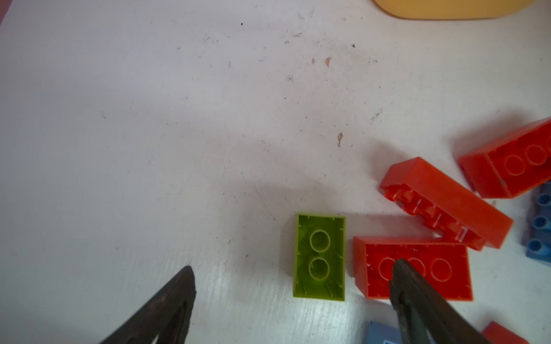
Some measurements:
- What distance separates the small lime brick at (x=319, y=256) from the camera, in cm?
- approximately 12.6 cm
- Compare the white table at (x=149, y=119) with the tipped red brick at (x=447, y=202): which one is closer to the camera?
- the tipped red brick
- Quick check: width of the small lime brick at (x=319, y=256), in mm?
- approximately 32 mm
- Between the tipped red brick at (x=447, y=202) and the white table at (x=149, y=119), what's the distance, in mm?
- approximately 224 mm
